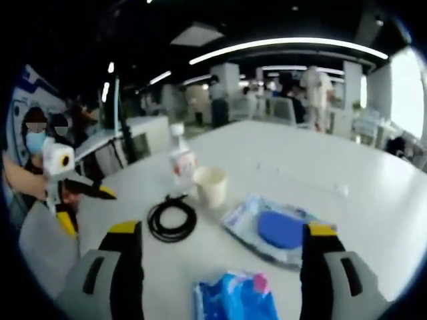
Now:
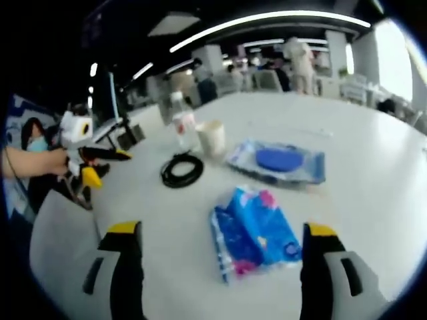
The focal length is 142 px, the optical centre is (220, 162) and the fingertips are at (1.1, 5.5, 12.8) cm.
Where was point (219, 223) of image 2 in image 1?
[203, 302]
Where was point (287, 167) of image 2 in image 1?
[291, 244]
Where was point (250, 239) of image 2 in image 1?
out of view
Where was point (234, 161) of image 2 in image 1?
[232, 225]
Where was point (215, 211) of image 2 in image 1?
[200, 287]
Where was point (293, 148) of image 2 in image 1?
[303, 214]
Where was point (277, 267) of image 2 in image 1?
out of view
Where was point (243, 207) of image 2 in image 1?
[231, 293]
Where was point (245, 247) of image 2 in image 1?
out of view
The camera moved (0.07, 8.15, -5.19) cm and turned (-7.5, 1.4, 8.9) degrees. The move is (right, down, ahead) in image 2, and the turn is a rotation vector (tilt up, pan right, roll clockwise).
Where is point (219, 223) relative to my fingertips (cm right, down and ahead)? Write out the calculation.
Same point in image 1: (203, 302)
Lens distortion: too large to triangulate
Depth ≈ 20.3 cm
Right of the camera ≈ -0.2 cm
Down from the camera ≈ 9.3 cm
From the fingertips = (right, down, depth) - fingertips = (-0.2, 9.3, 20.3) - (1.1, 5.5, 12.8) = (-1.3, 3.8, 7.5) cm
Between the fingers? no
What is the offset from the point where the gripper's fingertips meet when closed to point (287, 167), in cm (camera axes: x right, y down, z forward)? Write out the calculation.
Same point in image 1: (291, 244)
Lens distortion: too large to triangulate
Depth ≈ 25.5 cm
Right of the camera ≈ 13.2 cm
Down from the camera ≈ 0.9 cm
From the fingertips = (right, down, depth) - fingertips = (13.2, 0.9, 25.5) - (1.1, 5.5, 12.8) = (12.1, -4.6, 12.7) cm
Between the fingers? no
